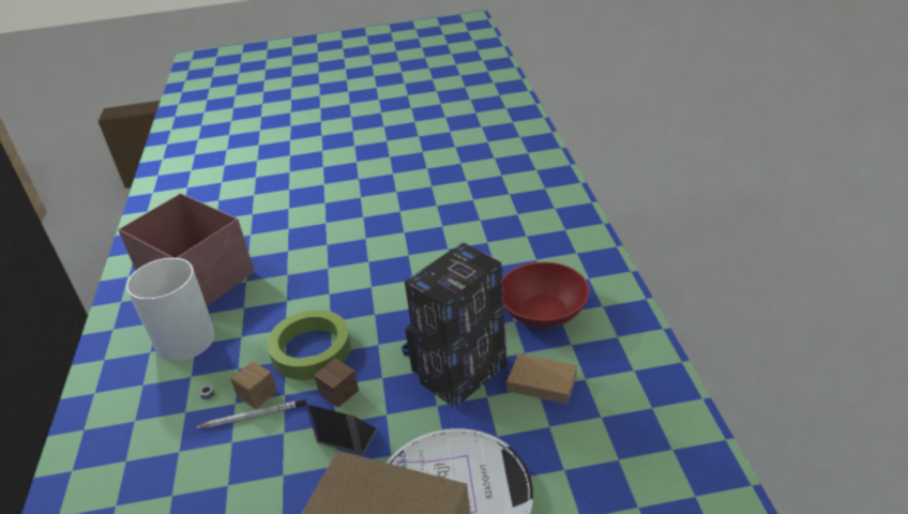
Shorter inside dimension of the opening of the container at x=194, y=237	4.1 inches
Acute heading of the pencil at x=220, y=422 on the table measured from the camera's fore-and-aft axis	80°
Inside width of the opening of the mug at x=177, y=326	3.1 inches
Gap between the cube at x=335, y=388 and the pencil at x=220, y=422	0.7 inches
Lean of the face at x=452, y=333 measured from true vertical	0°
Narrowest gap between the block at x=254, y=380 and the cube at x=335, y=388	2.1 inches
